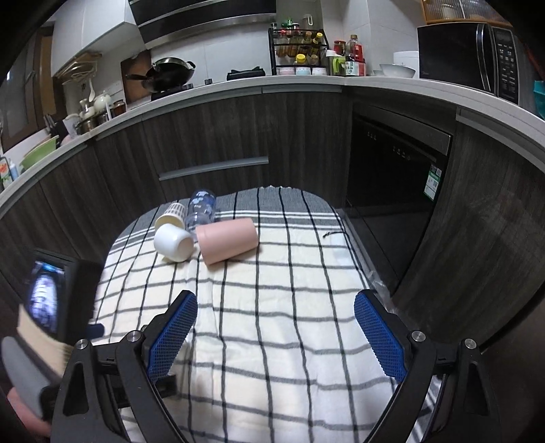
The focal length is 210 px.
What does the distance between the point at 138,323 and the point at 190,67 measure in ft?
4.093

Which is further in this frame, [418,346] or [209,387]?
[209,387]

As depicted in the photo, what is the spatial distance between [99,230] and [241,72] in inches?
45.88

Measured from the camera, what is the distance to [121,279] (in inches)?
14.20

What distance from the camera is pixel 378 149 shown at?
2.160ft

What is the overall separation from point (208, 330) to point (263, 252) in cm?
18.2

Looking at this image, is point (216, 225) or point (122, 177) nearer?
point (216, 225)

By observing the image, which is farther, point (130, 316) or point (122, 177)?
point (122, 177)

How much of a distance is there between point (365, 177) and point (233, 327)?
2.619 ft

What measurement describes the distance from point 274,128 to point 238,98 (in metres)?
0.220

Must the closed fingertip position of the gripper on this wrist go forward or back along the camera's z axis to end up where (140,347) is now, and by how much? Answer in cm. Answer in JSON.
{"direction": "back", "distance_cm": 6.6}

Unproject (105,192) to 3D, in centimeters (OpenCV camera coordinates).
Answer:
(-100.9, -24.6, 92.5)

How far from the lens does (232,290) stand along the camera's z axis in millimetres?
340

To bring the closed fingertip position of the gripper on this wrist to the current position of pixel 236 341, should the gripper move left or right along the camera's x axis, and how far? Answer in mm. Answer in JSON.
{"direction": "left", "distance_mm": 55}

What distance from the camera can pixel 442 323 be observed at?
38.6 cm

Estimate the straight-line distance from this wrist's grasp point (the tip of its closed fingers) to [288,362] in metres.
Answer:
0.168

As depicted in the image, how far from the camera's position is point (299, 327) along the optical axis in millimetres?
276

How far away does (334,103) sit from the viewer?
0.803m

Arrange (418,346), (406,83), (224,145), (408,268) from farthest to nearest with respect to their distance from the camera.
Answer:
(224,145), (408,268), (406,83), (418,346)

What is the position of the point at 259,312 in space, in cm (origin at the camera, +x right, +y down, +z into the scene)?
(-2.5, 11.9, 30.3)

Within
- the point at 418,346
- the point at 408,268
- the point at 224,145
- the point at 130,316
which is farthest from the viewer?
the point at 224,145

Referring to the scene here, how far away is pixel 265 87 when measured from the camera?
752mm

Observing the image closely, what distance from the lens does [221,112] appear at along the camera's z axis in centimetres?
81.1

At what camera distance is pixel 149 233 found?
0.481 meters

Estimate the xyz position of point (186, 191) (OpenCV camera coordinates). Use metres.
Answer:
(-0.476, -0.227, 1.044)

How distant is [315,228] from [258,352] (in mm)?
282

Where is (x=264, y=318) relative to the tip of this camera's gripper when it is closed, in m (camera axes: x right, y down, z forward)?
(-0.017, 0.089, 0.164)
